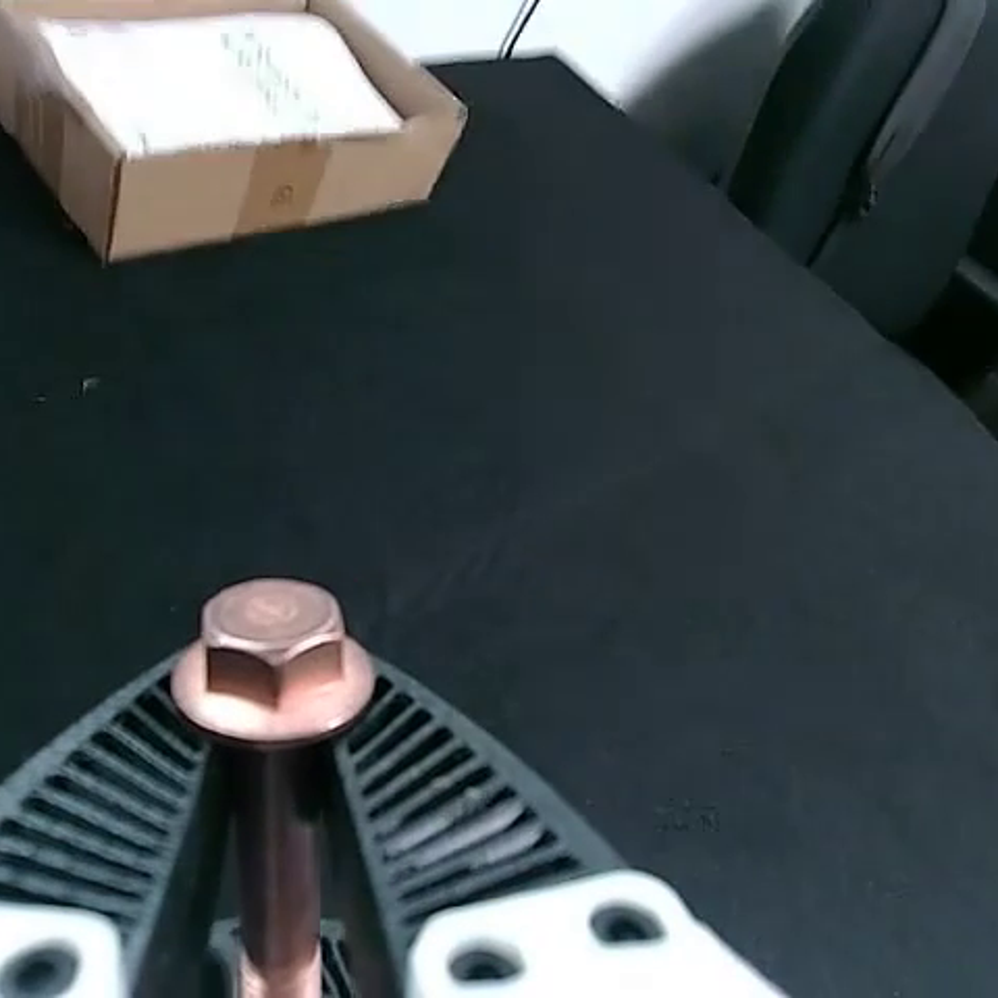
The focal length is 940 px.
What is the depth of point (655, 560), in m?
0.384
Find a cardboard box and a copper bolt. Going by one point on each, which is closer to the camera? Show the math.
Cardboard box: pixel (140, 206), depth ≈ 37.8 cm
Copper bolt: pixel (273, 680), depth ≈ 9.8 cm
Depths: 9.8 < 37.8
Closer to the camera: copper bolt
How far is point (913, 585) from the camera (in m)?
0.424
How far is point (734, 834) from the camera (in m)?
0.315
